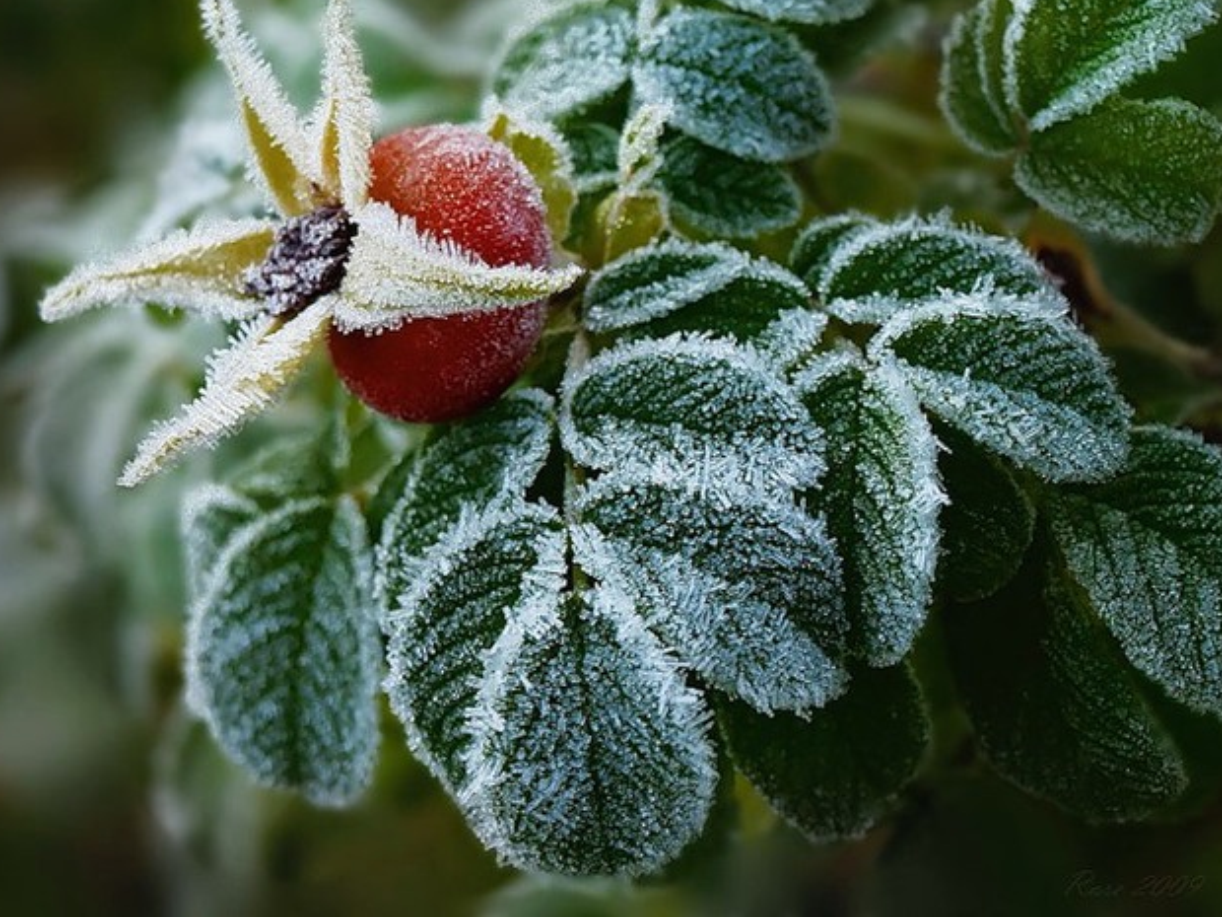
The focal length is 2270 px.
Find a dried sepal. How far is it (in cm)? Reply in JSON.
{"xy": [343, 93], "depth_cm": 18.1}
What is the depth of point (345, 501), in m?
0.208
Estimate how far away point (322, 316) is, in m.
0.177
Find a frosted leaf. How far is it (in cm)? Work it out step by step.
Location: (878, 499)
Opposite edges: (858, 361), (897, 657)
Size in the image = sqrt((897 - 858)^2 + (657 - 361)^2) = 299 px
True size: about 2.3 cm
Distance from the camera = focal length * true size / size in the image = 2270 * 2.3 / 299 = 17.5 cm
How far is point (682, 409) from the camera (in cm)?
17.9
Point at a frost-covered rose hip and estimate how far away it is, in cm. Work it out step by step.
Location: (479, 225)
Opposite edges: (428, 419), (475, 131)
Size in the image = sqrt((475 - 428)^2 + (419 - 131)^2) = 292 px
True size: about 2.3 cm
Distance from the camera = focal length * true size / size in the image = 2270 * 2.3 / 292 = 17.9 cm
